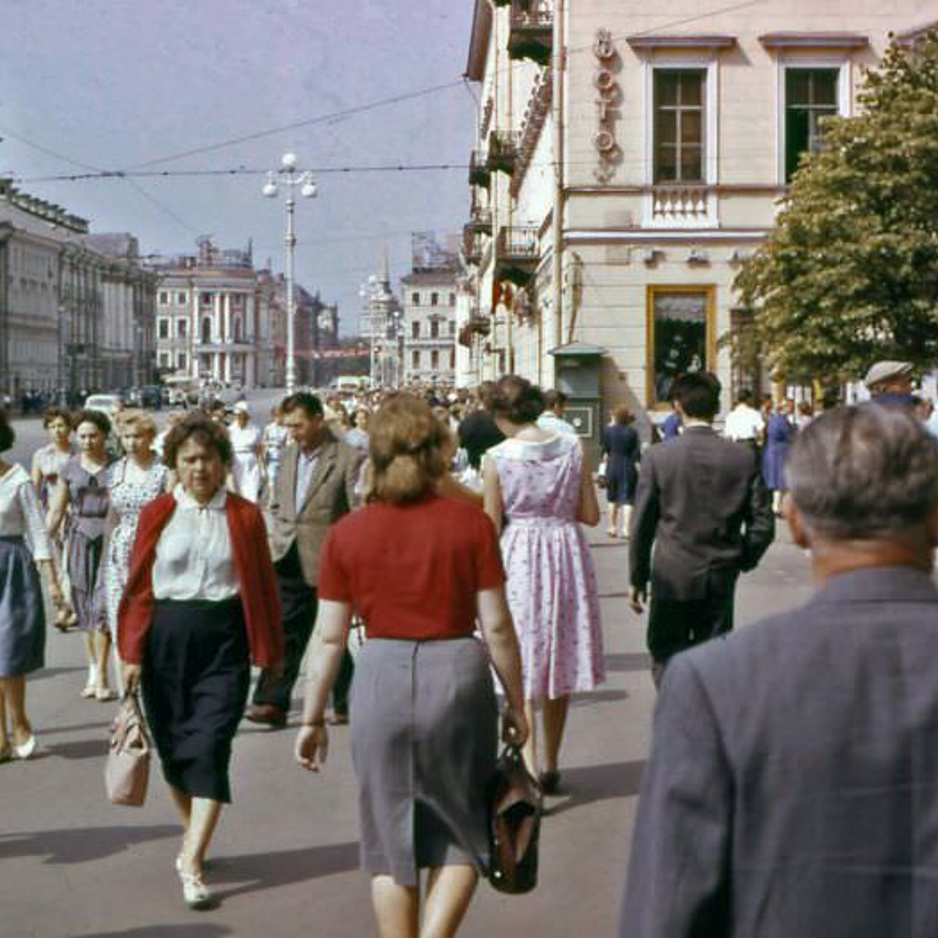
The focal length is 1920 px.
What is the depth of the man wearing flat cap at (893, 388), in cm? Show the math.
Edge pixels: (863, 383), (913, 384)
Actual size ≈ 30.2 cm
Size in pixels = √((913 − 863)² + (384 − 383)²) = 50 px
Distance = focal length × actual size / size in pixels = 1920 × 30.2 / 50 = 1159.7 cm
